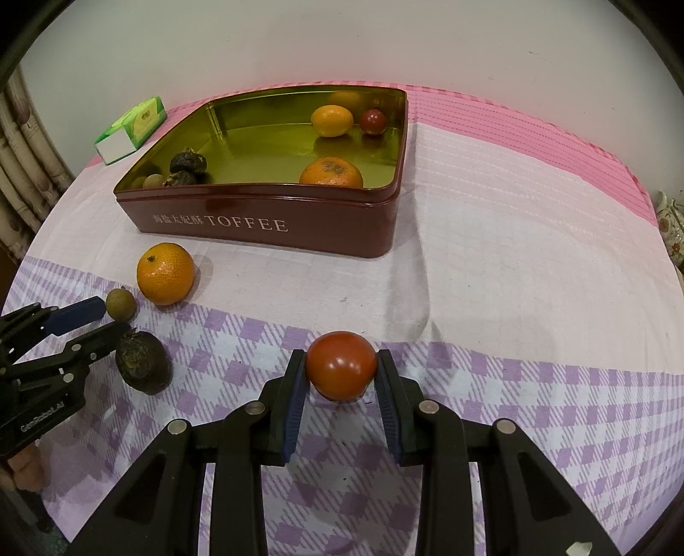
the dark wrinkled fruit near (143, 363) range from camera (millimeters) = 111
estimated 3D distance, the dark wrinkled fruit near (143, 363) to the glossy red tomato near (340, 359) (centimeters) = 10.9
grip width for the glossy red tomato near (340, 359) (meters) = 0.029
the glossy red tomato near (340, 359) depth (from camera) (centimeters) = 10.2
